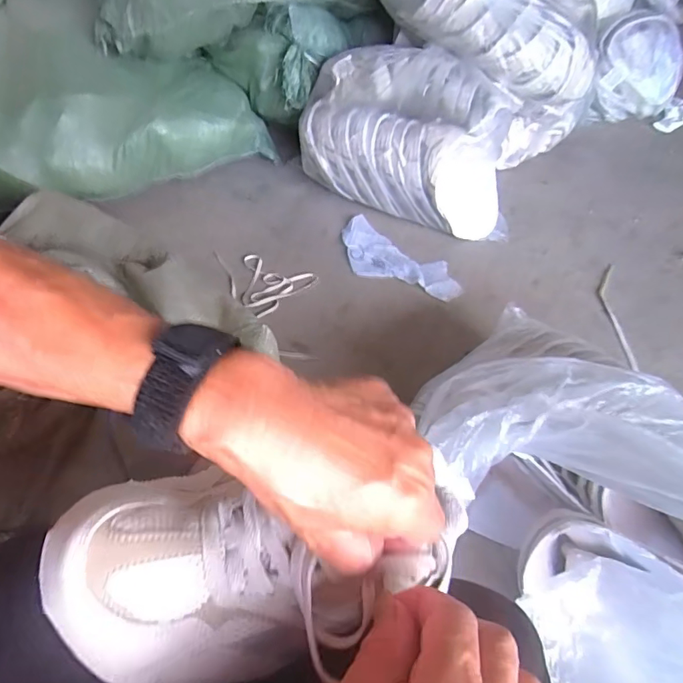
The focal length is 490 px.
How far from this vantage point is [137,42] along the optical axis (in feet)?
3.601

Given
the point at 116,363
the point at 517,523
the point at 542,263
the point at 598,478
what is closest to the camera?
the point at 116,363

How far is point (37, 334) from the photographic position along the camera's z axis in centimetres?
18.6

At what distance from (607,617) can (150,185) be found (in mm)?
1172

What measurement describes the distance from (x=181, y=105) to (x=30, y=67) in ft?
1.255

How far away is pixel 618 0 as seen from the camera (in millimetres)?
1046

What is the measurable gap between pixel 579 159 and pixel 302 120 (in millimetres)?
644

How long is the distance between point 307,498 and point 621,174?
1.175m

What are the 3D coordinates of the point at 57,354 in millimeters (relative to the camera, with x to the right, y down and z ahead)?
(-111, 5, 188)

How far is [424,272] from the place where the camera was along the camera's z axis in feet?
3.202

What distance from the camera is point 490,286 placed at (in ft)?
3.102

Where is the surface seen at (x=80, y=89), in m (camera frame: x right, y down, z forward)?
(-0.581, -0.562, 1.063)

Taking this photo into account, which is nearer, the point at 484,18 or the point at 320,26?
the point at 484,18

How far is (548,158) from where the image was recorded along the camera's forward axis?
1151 millimetres

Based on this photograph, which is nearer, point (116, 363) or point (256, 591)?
point (116, 363)

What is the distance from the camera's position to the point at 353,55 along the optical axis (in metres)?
1.025

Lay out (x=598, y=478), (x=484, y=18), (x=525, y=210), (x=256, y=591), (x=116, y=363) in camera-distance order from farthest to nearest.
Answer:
(x=525, y=210)
(x=484, y=18)
(x=598, y=478)
(x=256, y=591)
(x=116, y=363)

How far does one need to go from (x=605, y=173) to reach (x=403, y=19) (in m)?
0.548

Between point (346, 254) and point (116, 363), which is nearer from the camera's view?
point (116, 363)

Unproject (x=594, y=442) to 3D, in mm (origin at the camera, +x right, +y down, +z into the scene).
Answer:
(225, 90, 444)

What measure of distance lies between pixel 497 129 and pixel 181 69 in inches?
30.56

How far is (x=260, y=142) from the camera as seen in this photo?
4.124ft

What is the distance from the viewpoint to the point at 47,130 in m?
1.050
